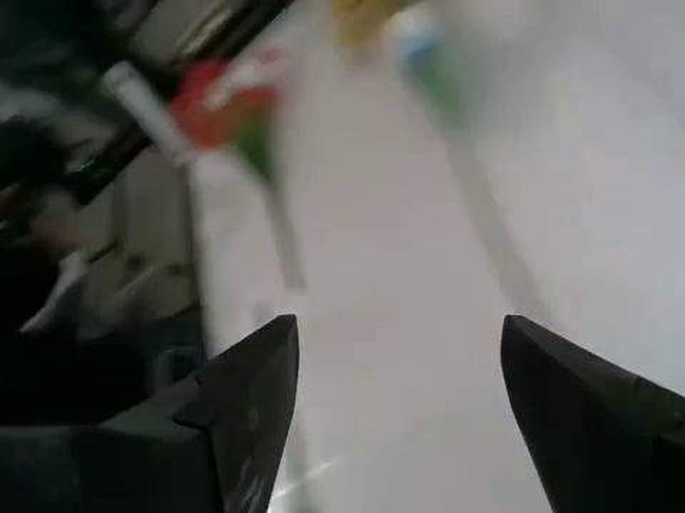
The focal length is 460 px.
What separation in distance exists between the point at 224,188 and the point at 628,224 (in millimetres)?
450

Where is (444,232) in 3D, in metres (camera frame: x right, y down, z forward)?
(0.080, -0.018, 0.356)

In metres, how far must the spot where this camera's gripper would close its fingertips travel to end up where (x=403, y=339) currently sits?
0.244

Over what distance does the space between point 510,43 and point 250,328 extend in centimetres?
35.1

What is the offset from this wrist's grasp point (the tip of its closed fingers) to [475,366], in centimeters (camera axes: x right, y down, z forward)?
(7.5, 5.5, 19.6)

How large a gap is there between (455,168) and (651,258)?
0.158m

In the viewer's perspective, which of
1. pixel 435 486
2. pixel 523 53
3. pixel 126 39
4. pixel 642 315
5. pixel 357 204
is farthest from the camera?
pixel 126 39

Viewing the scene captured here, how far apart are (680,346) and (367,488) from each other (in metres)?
0.218

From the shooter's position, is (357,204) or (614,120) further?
(357,204)

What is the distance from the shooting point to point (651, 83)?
0.961ft

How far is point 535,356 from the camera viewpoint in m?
0.085

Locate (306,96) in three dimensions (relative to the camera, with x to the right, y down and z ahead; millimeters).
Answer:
(-42, -187, 537)

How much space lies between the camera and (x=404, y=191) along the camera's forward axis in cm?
39.5

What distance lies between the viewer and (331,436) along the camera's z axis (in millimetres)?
358

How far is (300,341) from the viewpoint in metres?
0.413

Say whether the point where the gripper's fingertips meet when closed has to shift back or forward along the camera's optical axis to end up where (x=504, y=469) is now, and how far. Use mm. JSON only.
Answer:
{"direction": "forward", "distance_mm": 164}

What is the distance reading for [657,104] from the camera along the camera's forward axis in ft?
0.938

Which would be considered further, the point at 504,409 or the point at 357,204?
the point at 357,204

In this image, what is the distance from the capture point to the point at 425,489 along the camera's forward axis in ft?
0.978

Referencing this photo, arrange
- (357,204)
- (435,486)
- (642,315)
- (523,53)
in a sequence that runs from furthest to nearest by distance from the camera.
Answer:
1. (357,204)
2. (523,53)
3. (435,486)
4. (642,315)

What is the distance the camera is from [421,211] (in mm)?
376

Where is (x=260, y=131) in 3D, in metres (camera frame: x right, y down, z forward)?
(-0.096, -0.147, 0.544)

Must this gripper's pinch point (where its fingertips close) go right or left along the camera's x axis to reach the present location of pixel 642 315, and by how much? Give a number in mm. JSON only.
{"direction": "right", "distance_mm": 156}

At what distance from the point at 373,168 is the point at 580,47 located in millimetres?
191

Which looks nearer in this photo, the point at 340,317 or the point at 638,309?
the point at 638,309

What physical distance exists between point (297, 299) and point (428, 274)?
5.43 inches

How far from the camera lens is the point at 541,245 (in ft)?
0.995
